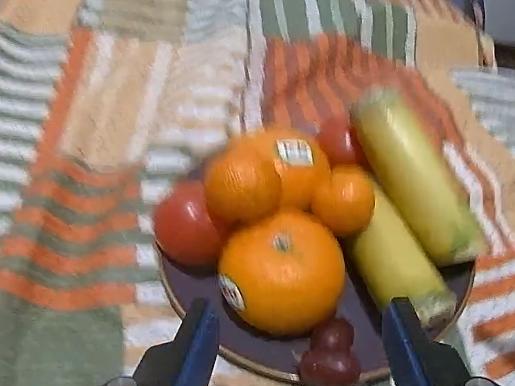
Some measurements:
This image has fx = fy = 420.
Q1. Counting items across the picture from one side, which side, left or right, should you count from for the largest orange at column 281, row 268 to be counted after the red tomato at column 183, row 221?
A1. left

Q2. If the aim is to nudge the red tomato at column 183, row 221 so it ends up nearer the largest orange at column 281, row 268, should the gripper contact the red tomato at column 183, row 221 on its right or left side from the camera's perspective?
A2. left

